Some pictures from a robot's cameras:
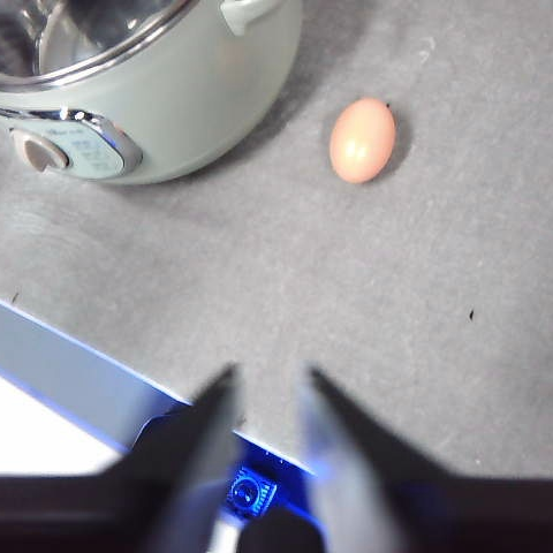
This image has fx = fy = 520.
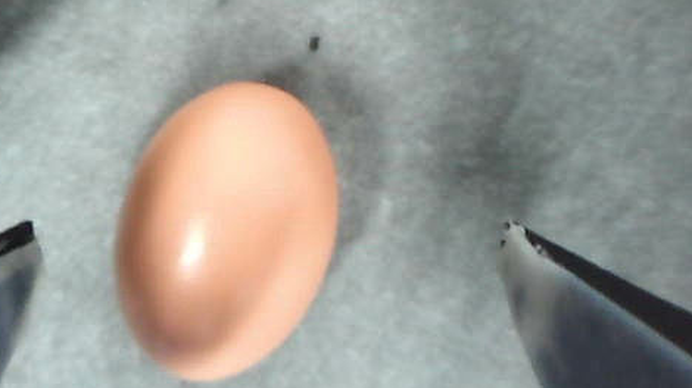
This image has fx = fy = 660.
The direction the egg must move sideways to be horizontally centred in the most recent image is right.
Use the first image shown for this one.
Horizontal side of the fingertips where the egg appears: right
